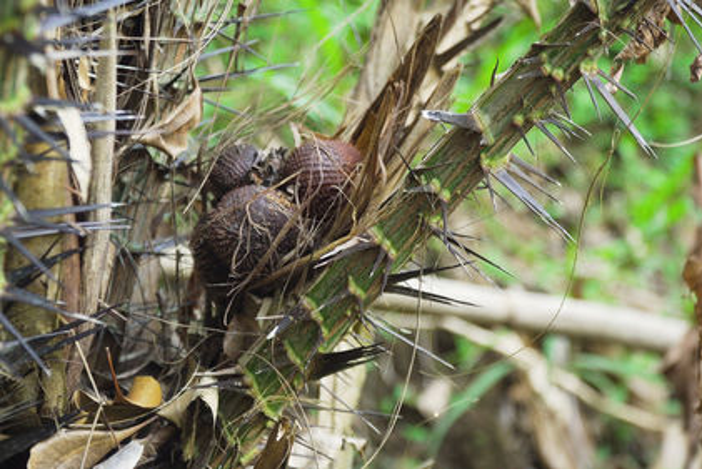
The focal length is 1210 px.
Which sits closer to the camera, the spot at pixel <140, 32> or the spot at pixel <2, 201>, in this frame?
The spot at pixel <2, 201>
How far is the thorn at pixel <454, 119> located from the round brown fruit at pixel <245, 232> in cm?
Around 14.1 cm
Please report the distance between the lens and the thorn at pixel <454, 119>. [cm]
Around 66.3 cm
